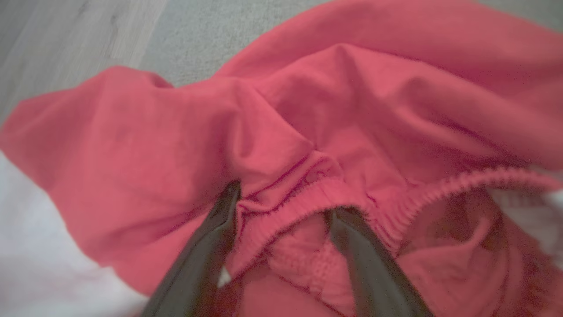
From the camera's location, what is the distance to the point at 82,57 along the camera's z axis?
63.7 centimetres

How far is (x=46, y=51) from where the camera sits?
660mm

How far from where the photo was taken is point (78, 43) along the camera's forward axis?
650 millimetres

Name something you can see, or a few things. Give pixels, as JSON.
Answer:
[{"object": "garment", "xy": [352, 109]}]
